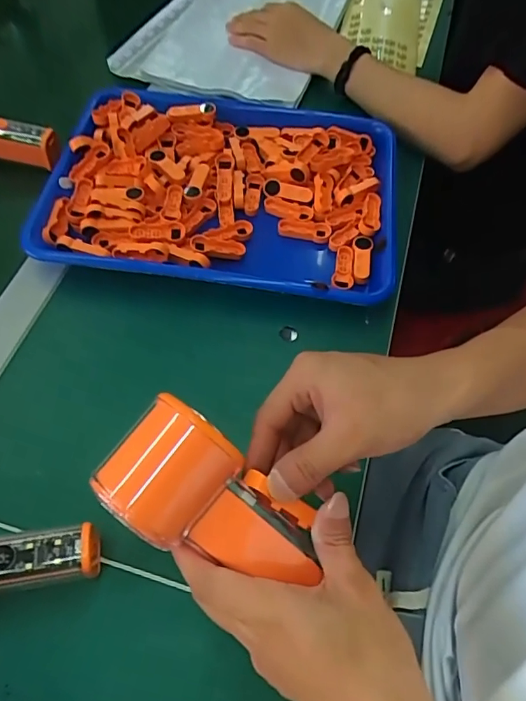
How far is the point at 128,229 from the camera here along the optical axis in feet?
1.465

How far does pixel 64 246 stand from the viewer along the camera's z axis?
1.416 feet

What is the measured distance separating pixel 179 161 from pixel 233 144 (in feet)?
0.196

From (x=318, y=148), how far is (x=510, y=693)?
463mm

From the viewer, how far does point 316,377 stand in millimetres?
260

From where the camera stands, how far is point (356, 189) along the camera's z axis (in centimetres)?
48.1

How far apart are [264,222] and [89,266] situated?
16.9 centimetres

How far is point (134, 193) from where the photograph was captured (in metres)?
0.462

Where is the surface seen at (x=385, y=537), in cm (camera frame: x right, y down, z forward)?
(10.5, 16.1, 42.4)

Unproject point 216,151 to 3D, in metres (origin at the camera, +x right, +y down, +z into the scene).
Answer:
(-0.048, -0.204, 0.504)

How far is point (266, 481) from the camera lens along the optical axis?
0.842ft

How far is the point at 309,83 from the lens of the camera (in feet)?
1.916

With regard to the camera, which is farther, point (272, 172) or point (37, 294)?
point (272, 172)

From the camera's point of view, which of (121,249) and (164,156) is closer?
(121,249)

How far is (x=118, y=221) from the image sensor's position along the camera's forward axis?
44.8cm

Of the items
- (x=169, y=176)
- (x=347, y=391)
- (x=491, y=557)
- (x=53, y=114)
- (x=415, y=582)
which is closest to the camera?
(x=347, y=391)

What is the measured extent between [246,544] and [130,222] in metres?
0.313

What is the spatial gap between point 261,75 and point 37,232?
346 millimetres

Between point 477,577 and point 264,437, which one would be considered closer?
point 264,437

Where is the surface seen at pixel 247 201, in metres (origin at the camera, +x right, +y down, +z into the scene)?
(-0.015, -0.147, 0.487)

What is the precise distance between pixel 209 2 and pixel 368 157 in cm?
34.6

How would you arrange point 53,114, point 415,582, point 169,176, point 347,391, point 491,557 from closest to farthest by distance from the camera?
point 347,391, point 491,557, point 415,582, point 169,176, point 53,114

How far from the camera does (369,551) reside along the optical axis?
1.387ft
